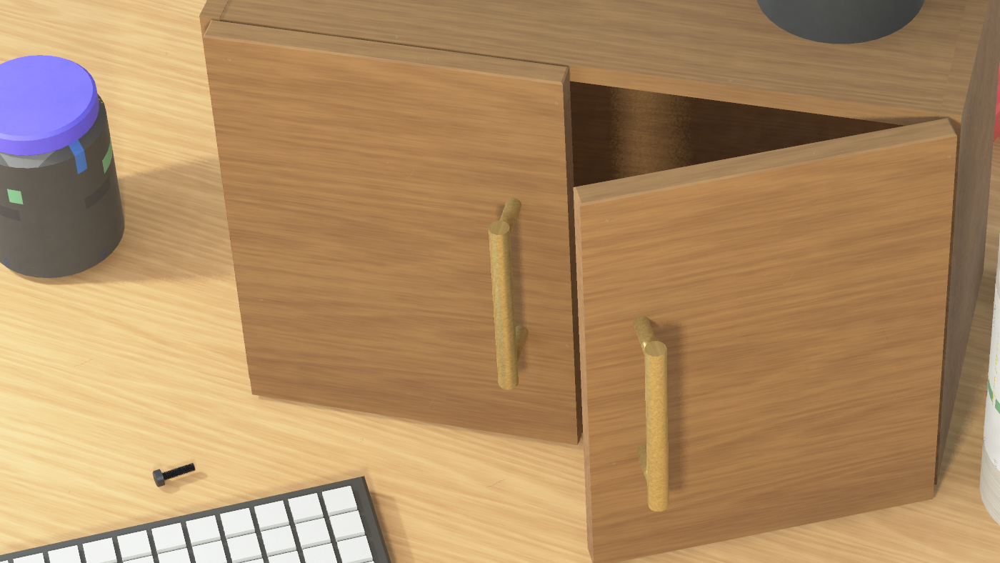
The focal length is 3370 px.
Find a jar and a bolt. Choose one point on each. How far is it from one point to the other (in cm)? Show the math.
Jar: at (55, 170), depth ≈ 193.6 cm
Bolt: at (171, 474), depth ≈ 187.5 cm
Gap in the image plane ≈ 18.6 cm
Depth gap = 193.6 - 187.5 = 6.1 cm
Distance = √(gap in the image plane² + depth gap²) = √(18.6² + 6.1²) = 19.6 cm
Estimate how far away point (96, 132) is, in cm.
194.9
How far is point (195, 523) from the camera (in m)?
1.83
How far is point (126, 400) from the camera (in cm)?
192.6
